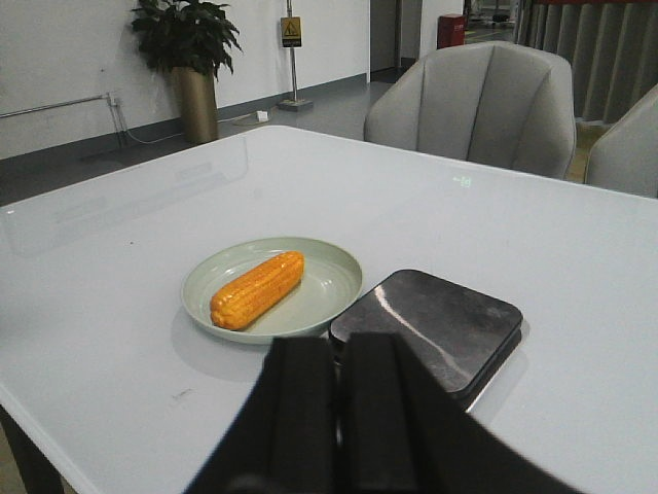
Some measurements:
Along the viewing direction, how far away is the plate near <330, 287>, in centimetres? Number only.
57.1

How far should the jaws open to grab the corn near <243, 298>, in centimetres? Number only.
4.4

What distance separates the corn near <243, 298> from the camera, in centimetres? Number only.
49.7

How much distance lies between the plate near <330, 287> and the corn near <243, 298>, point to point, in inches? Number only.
4.5

